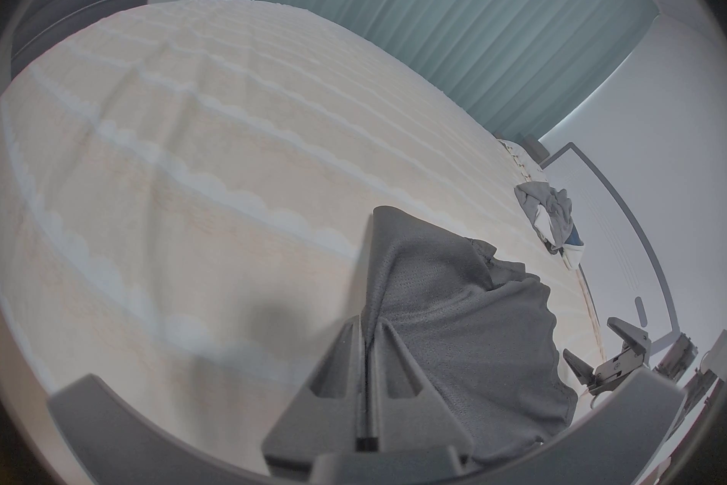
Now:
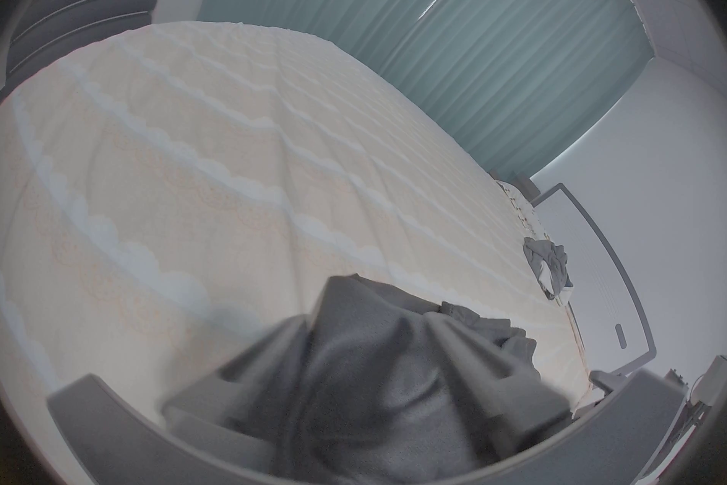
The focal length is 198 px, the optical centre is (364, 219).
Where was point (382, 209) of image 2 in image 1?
[234, 70]
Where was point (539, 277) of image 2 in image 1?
[535, 223]
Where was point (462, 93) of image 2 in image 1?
[454, 48]
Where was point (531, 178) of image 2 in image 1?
[540, 139]
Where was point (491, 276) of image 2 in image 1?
[414, 164]
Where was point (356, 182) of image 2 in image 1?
[220, 57]
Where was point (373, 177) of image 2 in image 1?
[246, 57]
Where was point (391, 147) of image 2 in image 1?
[303, 52]
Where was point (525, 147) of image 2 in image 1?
[530, 105]
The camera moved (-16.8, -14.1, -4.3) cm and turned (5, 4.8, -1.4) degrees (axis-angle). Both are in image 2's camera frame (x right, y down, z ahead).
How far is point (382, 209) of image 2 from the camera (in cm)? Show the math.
Same point in image 1: (234, 70)
Lens distortion: too large to triangulate
Depth by eye ≈ 20.3 cm
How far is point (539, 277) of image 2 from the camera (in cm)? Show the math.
Same point in image 1: (535, 223)
Lens distortion: too large to triangulate
Depth by eye ≈ 53.9 cm
